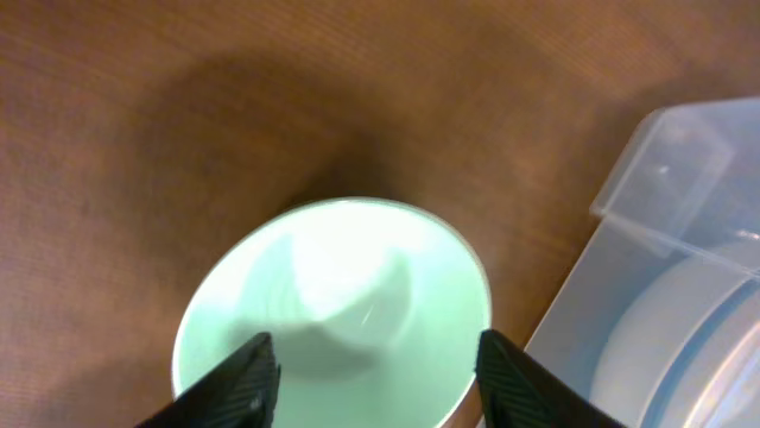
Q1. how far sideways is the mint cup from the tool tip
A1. 0.5 inches to the left

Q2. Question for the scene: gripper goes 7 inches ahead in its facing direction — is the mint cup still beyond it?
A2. no

